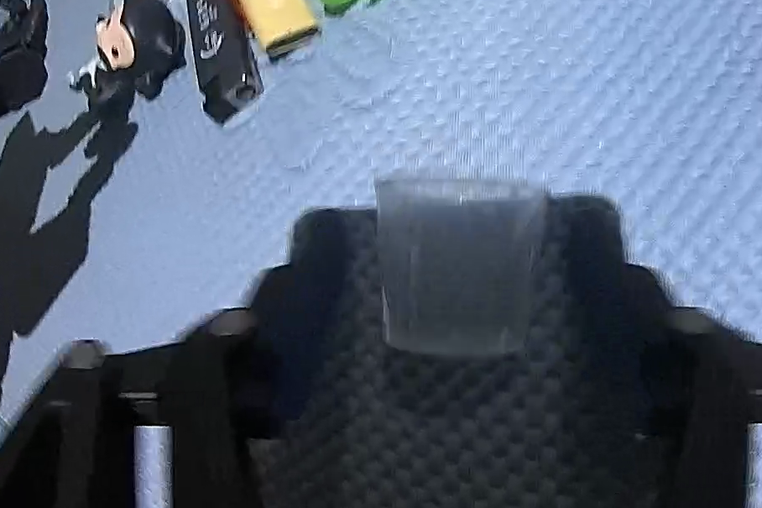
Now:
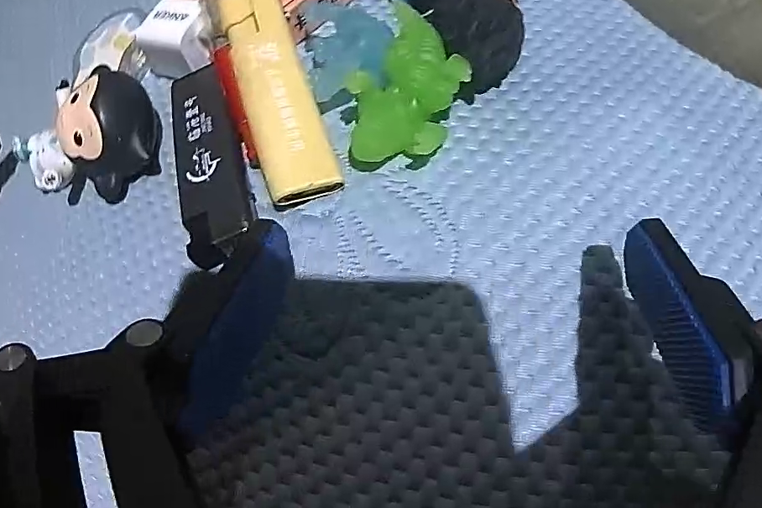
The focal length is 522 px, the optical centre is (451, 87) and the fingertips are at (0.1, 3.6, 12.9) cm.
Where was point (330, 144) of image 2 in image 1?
[305, 1]
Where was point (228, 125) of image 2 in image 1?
[229, 11]
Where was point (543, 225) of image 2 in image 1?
[475, 23]
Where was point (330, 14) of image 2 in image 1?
out of view
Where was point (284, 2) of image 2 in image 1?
out of view
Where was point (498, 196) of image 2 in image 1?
[437, 9]
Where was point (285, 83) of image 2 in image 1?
out of view
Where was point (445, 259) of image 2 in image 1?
[398, 66]
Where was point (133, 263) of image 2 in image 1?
[168, 135]
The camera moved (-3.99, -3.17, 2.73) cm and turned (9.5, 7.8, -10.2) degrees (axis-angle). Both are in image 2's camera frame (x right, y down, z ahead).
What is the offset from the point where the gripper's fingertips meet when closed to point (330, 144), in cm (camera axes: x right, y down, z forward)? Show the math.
Match in image 1: (305, 1)
Lens distortion: small
Without the rotation = (305, 1) rotated by (-9.5, -7.8, 10.2) degrees = (239, 54)
Parallax in x = 239 - 330 = -91 px
Pixels from centre = 239 - 451 = -212 px
Depth = (focal length * move right - pixels from centre * move ahead) / parallax = (522 * (-3.99) - (-212) * 2.73) / (-91) = (-2082.78 - (-578.76)) / (-91) = -1504.02 / (-91) = 16.5 cm
Right of the camera = (x - centre x) * depth / focal length = (330 - 451) * 16.5 / 522 = -3.8 cm
Down from the camera = (y - centre y) * depth / focal length = (144 - 87) * 16.5 / 522 = 1.8 cm
Offset = (right, down, depth) - fingertips = (-3.8, 1.8, 16.5) - (0.1, 3.6, 12.9) = (-3.9, -1.8, 3.6) cm
Between the fingers? no
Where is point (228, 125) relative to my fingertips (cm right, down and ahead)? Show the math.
Match in image 1: (229, 11)
Lens distortion: too large to triangulate
Estimated depth ≈ 16.5 cm
Right of the camera ≈ -7.5 cm
Down from the camera ≈ 1.3 cm
Offset = (right, down, depth) - fingertips = (-7.5, 1.3, 16.5) - (0.1, 3.6, 12.9) = (-7.6, -2.3, 3.6) cm
Between the fingers? no
